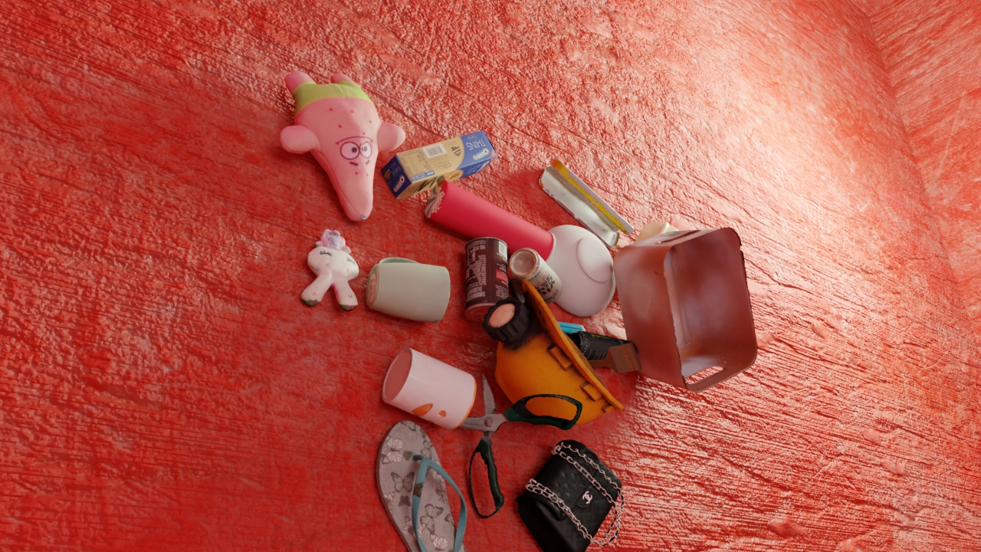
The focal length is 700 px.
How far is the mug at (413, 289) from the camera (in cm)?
101.7
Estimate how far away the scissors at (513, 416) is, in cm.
97.7
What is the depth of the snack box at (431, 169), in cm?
115.9
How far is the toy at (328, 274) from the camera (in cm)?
97.2
